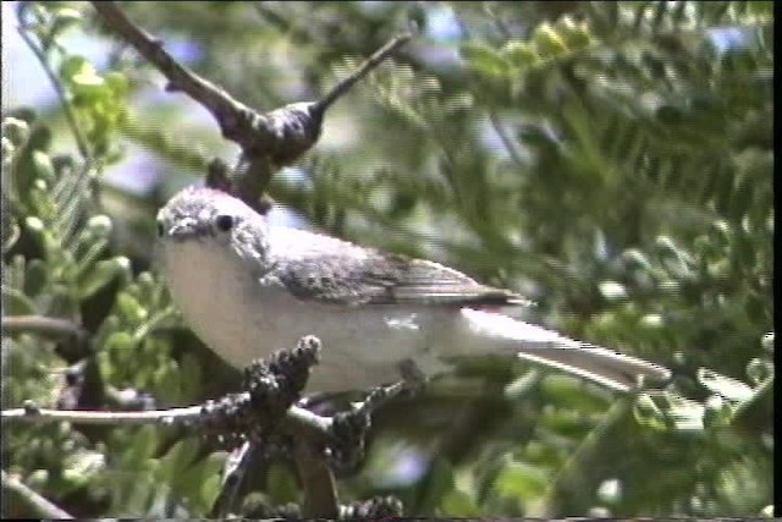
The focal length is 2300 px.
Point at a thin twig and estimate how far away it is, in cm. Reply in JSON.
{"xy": [363, 70], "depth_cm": 45.1}
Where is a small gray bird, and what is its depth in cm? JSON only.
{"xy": [348, 302], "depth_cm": 41.5}
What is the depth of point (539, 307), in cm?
43.6
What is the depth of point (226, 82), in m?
0.449
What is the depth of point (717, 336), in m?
0.437
